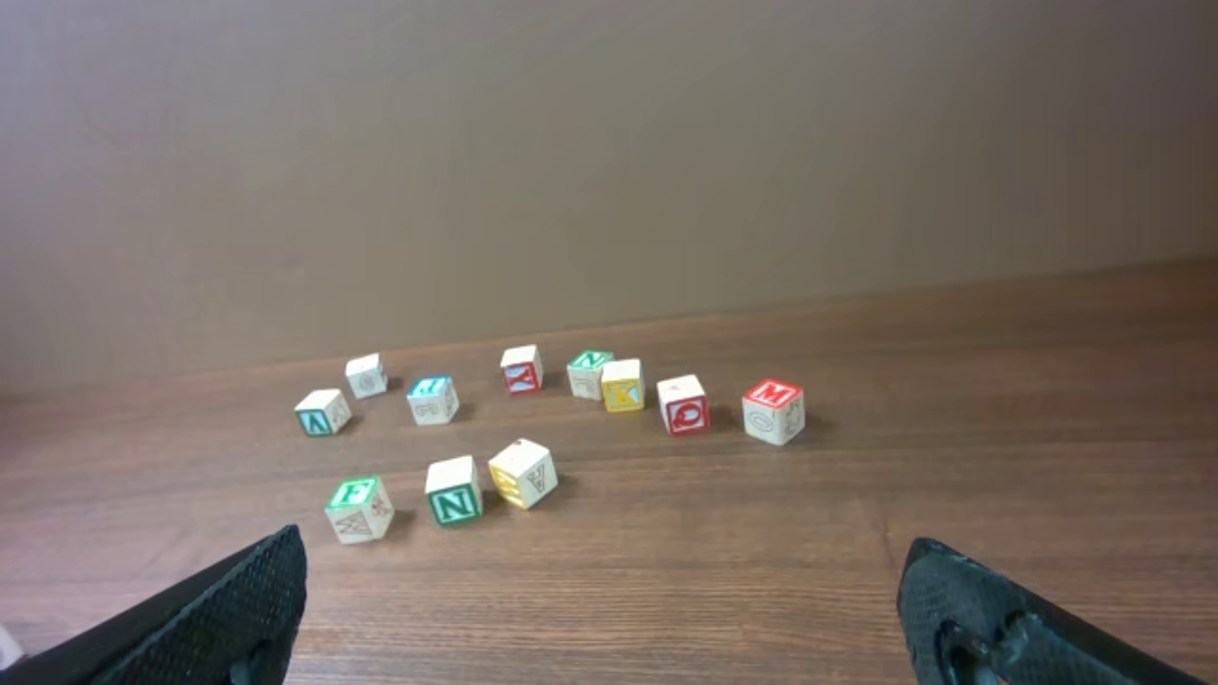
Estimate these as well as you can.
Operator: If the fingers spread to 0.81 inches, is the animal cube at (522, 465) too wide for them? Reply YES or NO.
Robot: YES
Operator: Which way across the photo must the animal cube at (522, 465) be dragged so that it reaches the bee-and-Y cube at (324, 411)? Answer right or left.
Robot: Left
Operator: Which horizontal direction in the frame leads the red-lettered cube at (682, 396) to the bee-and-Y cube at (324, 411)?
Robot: Left
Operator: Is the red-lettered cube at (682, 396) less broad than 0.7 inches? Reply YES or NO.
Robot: NO
